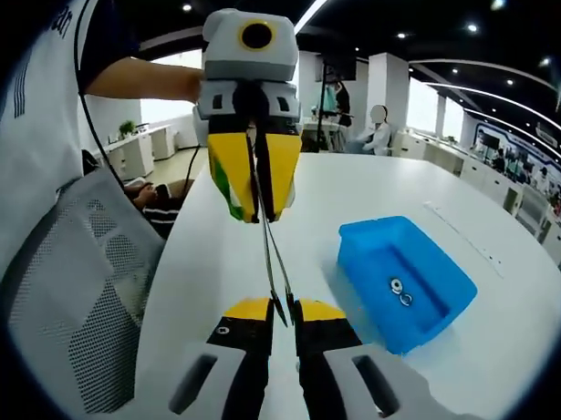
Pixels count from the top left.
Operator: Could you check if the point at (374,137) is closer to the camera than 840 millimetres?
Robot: nope
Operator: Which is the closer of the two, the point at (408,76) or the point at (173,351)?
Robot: the point at (173,351)
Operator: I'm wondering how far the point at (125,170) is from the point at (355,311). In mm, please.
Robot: 3775 millimetres
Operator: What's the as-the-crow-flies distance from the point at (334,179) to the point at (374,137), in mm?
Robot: 2003 millimetres
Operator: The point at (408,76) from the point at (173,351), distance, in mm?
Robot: 5227 millimetres
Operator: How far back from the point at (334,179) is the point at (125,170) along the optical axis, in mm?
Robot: 2038 millimetres
